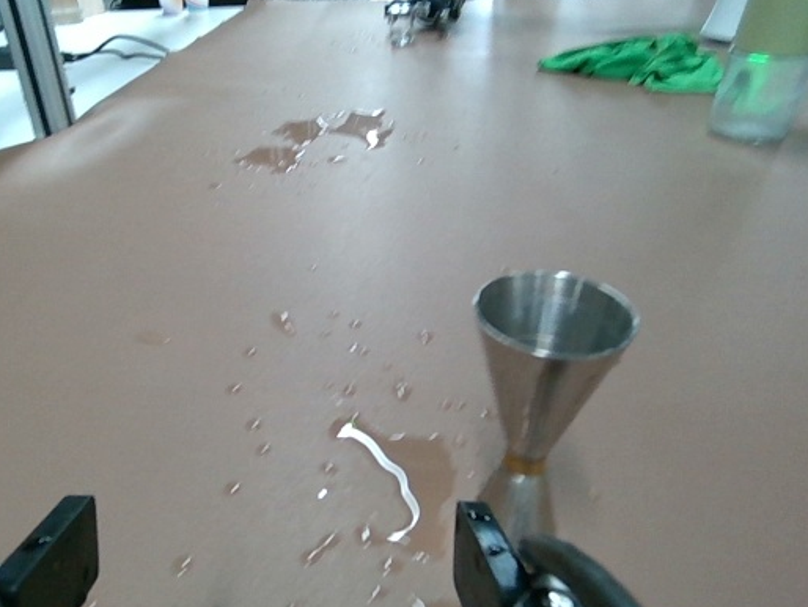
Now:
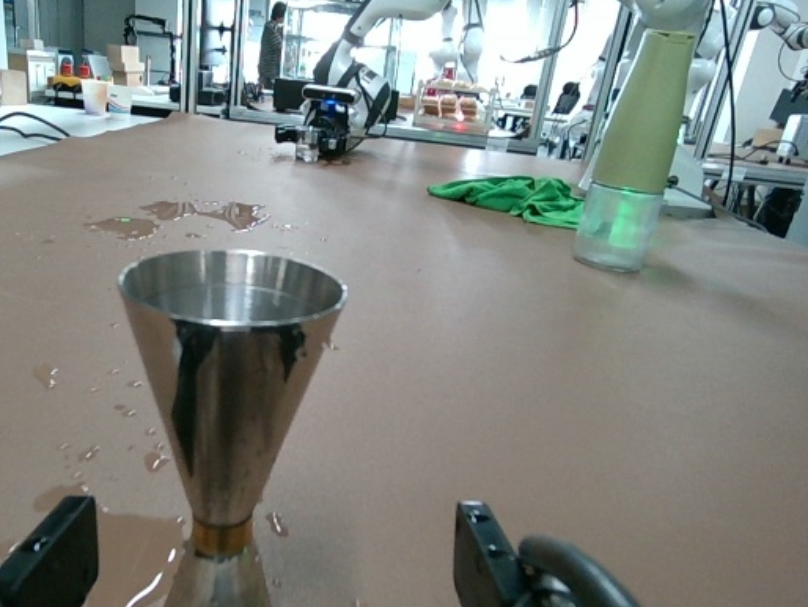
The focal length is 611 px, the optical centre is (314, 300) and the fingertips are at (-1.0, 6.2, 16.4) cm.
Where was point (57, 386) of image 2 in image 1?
[296, 331]
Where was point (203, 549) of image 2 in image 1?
[515, 473]
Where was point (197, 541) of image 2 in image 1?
[508, 467]
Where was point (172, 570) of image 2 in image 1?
[472, 478]
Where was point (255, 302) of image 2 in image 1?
[558, 313]
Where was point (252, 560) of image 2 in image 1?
[547, 477]
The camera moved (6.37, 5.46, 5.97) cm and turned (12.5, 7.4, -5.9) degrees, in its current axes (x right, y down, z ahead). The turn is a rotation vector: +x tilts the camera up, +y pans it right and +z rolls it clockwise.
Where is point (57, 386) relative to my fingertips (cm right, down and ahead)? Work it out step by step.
Match in image 1: (296, 331)
Lens distortion: small
With the camera's turn undone = (296, 331) rotated by (-12.5, -7.4, 5.9) degrees = (204, 463)
Disparity in x = 204 - 57 = 147 px
Pixels from centre = 204 - 314 = -110 px
Depth = (focal length * move right - pixels from centre * move ahead) / disparity = (611 * 6.37 - (-110) * 5.97) / 147 = (3892.07 - (-656.7)) / 147 = 4548.77 / 147 = 30.9 cm
Right of the camera = (x - centre x) * depth / focal length = (57 - 314) * 30.9 / 611 = -13.0 cm
Down from the camera = (y - centre y) * depth / focal length = (386 - 300) * 30.9 / 611 = 4.3 cm
Offset = (right, down, depth) - fingertips = (-13.0, 4.3, 30.9) - (-1.0, 6.2, 16.4) = (-12.0, -1.9, 14.5) cm
Between the fingers? no
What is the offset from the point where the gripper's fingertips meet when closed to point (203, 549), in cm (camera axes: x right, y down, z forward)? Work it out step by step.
Match in image 1: (515, 473)
Lens distortion: small
With the camera's turn undone = (515, 473) rotated by (-12.5, -7.4, 5.9) degrees = (418, 638)
Disparity in x = 418 - 203 = 215 px
Pixels from centre = 418 - 314 = 104 px
Depth = (focal length * move right - pixels from centre * move ahead) / disparity = (611 * 6.37 - 104 * 5.97) / 215 = (3892.07 - 620.88) / 215 = 3271.19 / 215 = 15.2 cm
Right of the camera = (x - centre x) * depth / focal length = (203 - 314) * 15.2 / 611 = -2.8 cm
Down from the camera = (y - centre y) * depth / focal length = (549 - 300) * 15.2 / 611 = 6.2 cm
Offset = (right, down, depth) - fingertips = (-2.8, 6.2, 15.2) - (-1.0, 6.2, 16.4) = (-1.8, 0.0, -1.2) cm
Between the fingers? yes
